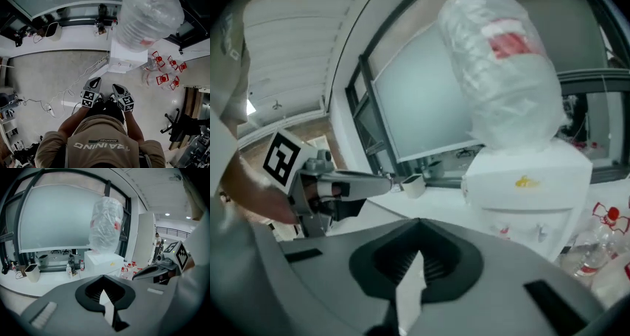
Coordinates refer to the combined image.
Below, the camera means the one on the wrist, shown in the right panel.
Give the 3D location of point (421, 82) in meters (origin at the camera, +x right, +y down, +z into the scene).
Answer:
(0.010, -0.840, 0.930)

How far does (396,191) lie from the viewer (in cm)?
158.1

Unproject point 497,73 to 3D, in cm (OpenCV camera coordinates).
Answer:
(15.7, -19.1, 15.4)

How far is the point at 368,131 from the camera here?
193.4cm

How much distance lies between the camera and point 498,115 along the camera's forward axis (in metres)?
0.205

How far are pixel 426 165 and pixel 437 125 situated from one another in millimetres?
563

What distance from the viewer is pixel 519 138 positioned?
199 mm

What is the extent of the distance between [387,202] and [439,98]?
1544mm

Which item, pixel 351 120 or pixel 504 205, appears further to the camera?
pixel 351 120

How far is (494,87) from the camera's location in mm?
175

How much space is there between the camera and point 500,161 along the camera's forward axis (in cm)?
23.6

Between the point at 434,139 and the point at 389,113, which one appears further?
the point at 389,113

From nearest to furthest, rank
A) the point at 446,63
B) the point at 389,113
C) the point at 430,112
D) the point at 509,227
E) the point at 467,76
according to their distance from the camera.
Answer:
1. the point at 467,76
2. the point at 509,227
3. the point at 446,63
4. the point at 430,112
5. the point at 389,113

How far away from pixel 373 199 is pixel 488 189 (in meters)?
2.173

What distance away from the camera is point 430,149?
1218mm

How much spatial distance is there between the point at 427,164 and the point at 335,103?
225.8cm

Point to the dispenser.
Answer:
[526,189]

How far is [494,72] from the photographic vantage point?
157mm
